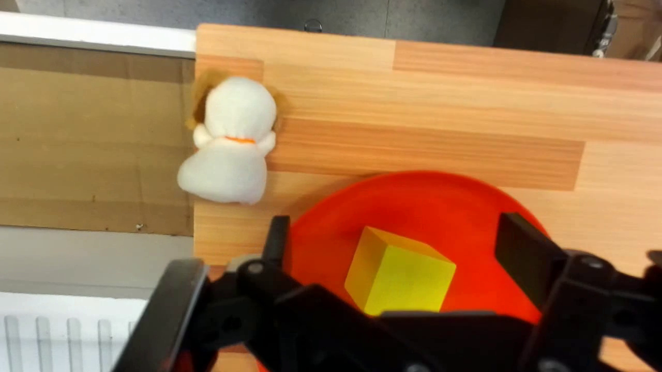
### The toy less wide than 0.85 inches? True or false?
false

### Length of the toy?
3 inches

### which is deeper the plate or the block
the plate

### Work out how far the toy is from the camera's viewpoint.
8 inches

